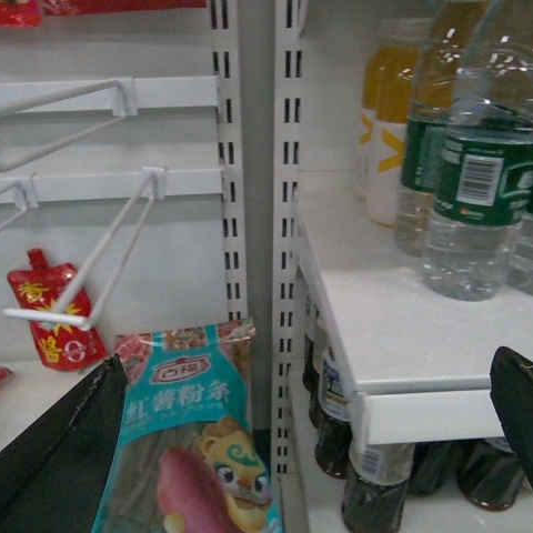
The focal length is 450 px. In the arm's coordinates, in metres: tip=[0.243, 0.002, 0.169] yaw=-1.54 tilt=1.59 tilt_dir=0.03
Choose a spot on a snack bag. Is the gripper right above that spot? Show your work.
Snack bag: pixel (183, 445)
Going straight down, the gripper lands: below the picture
Gap right in the picture: about -0.092 m
Gap up in the picture: about 0.237 m
Picture right, in the arm's axes = (cos(yaw), sin(yaw)) = (cos(-1.54), sin(-1.54)) = (0.031, -1.000)
Picture up, in the arm's axes = (-sin(yaw), cos(yaw)) = (1.000, 0.031)
Move = gap right * picture right + gap up * picture up = -0.092 * (0.031, -1.000) + 0.237 * (1.000, 0.031) = (0.234, 0.099) m
Target = tip + move = (0.243, 0.002) + (0.234, 0.099) = (0.477, 0.101) m
Length of the move = sqrt(0.234^2 + 0.099^2) = 0.254 m
Lined up (within 0.02 m)? 0.254 >= 0.02, so no
